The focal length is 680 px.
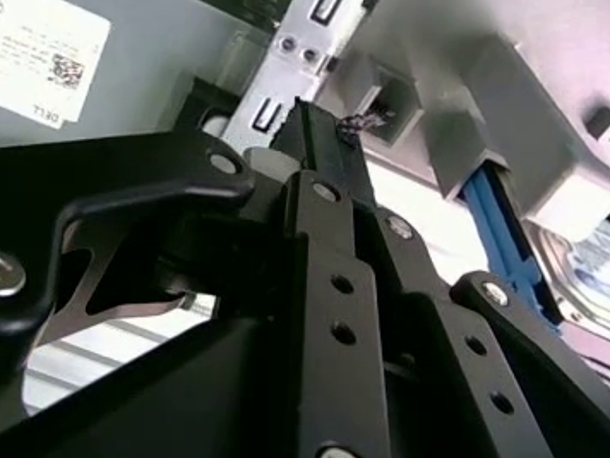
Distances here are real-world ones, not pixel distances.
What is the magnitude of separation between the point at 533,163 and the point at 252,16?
0.128 m

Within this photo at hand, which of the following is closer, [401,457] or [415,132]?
[401,457]

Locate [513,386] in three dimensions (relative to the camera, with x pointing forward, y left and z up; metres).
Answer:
(0.092, -0.027, -0.021)

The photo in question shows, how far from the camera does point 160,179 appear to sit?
0.332 ft

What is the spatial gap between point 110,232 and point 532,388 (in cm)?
6.8

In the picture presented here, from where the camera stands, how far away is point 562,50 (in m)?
0.361

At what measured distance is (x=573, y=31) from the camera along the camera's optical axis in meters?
0.355

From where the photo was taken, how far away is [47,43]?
0.200 meters

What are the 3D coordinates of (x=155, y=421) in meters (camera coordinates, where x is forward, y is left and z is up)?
(0.070, 0.015, -0.020)

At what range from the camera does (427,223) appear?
1.418 feet

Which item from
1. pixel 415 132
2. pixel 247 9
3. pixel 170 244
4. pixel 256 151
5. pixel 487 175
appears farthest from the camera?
pixel 415 132

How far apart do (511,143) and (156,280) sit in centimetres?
22.2

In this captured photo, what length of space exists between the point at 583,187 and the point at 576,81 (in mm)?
148

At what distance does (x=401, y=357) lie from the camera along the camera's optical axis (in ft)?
0.337

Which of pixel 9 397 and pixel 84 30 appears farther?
pixel 84 30

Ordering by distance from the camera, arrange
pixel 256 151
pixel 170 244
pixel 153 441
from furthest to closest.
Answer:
pixel 256 151
pixel 170 244
pixel 153 441

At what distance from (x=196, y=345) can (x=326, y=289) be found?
19mm

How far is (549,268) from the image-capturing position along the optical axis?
29.4 centimetres

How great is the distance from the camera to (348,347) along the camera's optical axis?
0.083 metres

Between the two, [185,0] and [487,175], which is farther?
[487,175]

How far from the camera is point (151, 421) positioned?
69 mm

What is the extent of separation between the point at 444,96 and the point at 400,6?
0.191ft

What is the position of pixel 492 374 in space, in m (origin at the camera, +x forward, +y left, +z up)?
(0.091, -0.024, -0.019)
